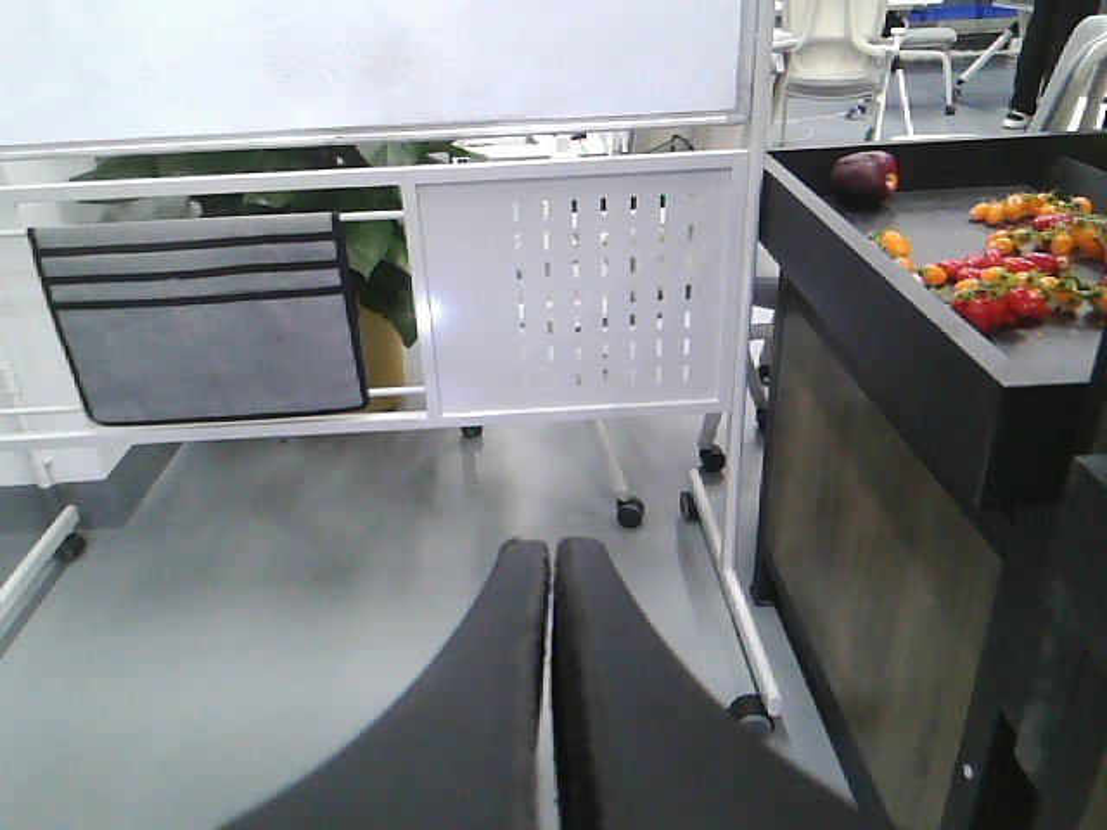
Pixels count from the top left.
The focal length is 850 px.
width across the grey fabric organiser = 40.5 cm
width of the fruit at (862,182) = 9.0 cm
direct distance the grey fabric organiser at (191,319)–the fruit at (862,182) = 92.5 cm
